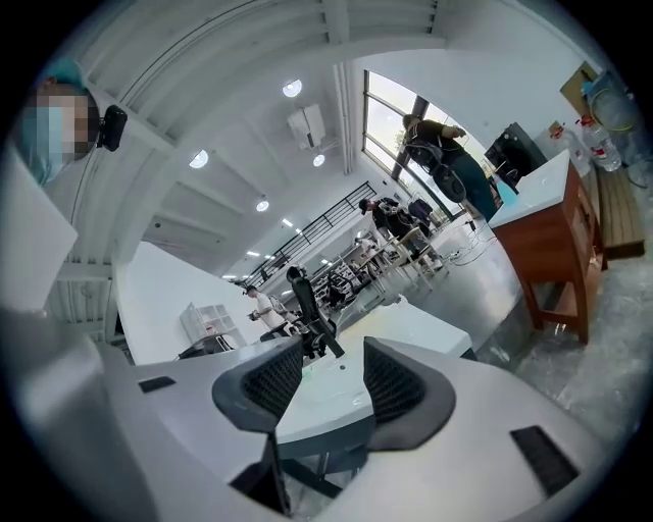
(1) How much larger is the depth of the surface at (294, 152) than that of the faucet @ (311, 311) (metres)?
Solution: Roughly 3.66 m
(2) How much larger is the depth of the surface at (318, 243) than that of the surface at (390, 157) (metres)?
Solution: Roughly 1.82 m
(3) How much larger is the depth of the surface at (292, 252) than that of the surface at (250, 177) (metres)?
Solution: Roughly 1.93 m
